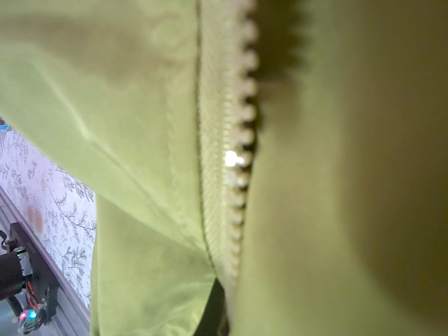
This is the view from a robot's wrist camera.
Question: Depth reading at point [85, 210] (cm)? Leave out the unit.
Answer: 23.6

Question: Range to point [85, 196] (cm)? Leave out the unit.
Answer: 23.4

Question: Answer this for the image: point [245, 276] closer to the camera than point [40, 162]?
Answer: yes

